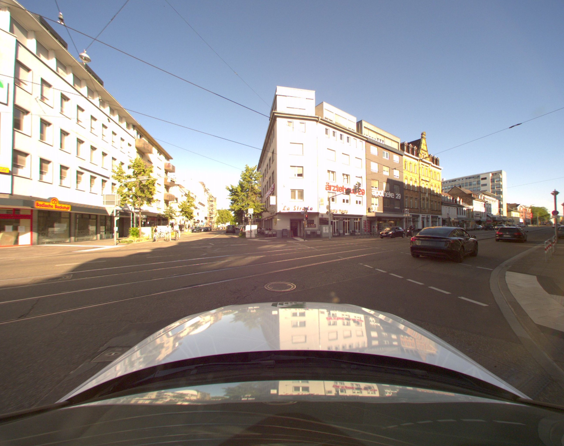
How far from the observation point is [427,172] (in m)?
49.6

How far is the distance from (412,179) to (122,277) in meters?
52.1

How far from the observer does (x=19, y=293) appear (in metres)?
4.62

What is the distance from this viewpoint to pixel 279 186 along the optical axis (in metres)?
27.5

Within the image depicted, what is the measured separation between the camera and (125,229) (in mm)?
29243

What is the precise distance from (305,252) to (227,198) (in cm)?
2109

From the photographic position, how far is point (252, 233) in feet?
92.5

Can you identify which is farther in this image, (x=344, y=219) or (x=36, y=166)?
(x=344, y=219)

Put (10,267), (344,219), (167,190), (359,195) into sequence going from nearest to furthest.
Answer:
(10,267), (344,219), (359,195), (167,190)

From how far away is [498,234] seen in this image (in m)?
19.5

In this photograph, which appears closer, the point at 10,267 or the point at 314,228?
the point at 10,267

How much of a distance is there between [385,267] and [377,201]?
33.0 m

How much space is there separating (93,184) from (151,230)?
278 inches

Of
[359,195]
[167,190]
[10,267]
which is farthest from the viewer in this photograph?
[167,190]

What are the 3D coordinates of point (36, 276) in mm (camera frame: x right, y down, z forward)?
(-7582, 1630, 6419)

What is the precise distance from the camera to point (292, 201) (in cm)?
2790

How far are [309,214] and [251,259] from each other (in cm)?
1979

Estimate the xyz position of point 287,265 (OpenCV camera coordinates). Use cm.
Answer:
(8, 160, 783)

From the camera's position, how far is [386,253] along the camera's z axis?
11183mm

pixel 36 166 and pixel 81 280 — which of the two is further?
pixel 36 166

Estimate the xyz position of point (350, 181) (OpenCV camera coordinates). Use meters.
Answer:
(10.09, -6.19, 33.05)

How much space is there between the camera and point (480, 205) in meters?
78.0

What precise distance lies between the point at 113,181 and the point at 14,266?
2147cm
